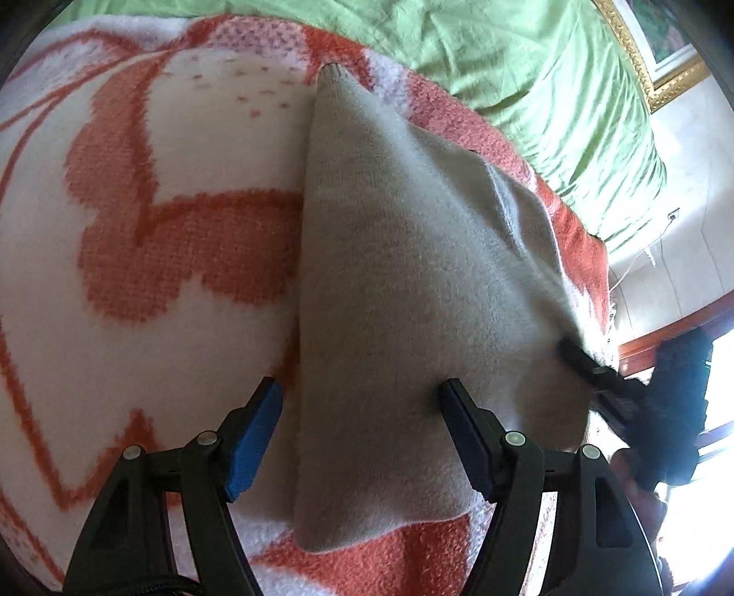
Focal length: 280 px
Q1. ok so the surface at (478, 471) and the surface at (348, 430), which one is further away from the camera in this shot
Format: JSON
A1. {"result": "surface at (348, 430)"}

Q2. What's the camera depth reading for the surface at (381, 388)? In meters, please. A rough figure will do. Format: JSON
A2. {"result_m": 0.10}

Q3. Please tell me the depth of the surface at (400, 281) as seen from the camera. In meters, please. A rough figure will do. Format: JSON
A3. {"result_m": 0.11}

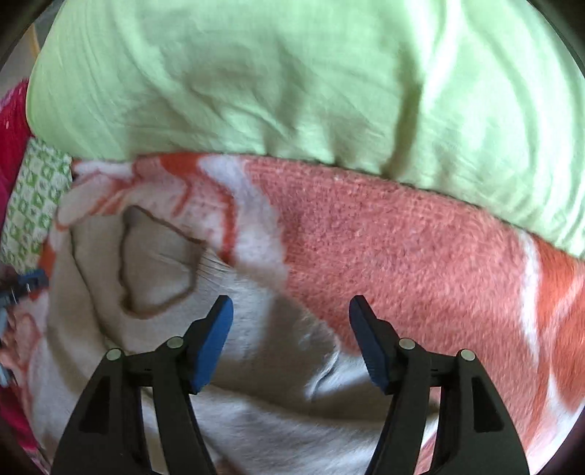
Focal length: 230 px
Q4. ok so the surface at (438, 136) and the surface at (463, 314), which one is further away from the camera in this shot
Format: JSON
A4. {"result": "surface at (463, 314)"}

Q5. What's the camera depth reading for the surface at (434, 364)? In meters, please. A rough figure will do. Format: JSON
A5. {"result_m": 0.06}

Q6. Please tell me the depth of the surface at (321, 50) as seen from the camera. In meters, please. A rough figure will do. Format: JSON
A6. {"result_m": 0.07}

